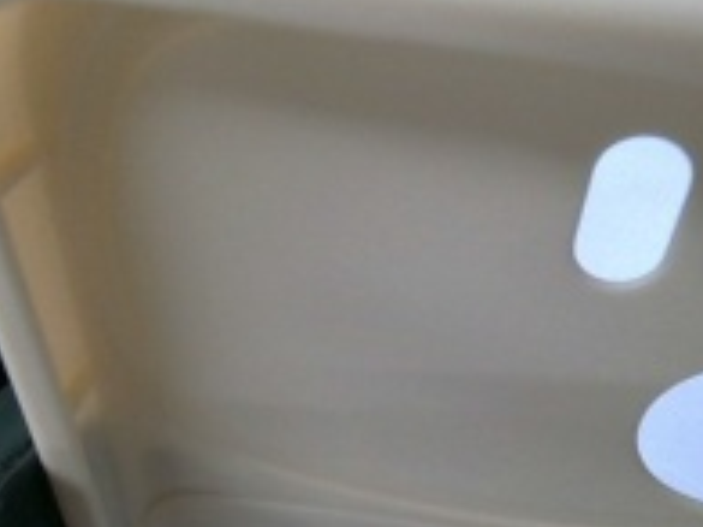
(1) What's the depth of the case at [481, 438] in this frame?
A. 72 mm
B. 135 mm
Solution: A. 72 mm
(2) Pixel [264, 496] is how far from the camera?
A. 51 mm
B. 80 mm
Solution: B. 80 mm
(3) Give the depth of pixel [538, 290] relative to the camera.
A. 63 mm
B. 40 mm
C. 100 mm
Solution: A. 63 mm
(4) How far is pixel [264, 496] away from the case at [481, 438]?
A. 49 mm
B. 101 mm
C. 24 mm
Solution: C. 24 mm
(5) Pixel [297, 232]: more than 30 mm from the lens or not?
A. No
B. Yes
Solution: B. Yes
(6) Roughly how far is pixel [538, 290] from pixel [474, 142] in the actual scene?
A. 14 mm
B. 28 mm
Solution: A. 14 mm
(7) camera to pixel [564, 229] distance pls
A. 8 mm
B. 16 mm
C. 60 mm
D. 31 mm
Solution: C. 60 mm
(8) What's the z-distance of pixel [690, 359] from the camera?
A. 64 mm
B. 30 mm
Solution: A. 64 mm
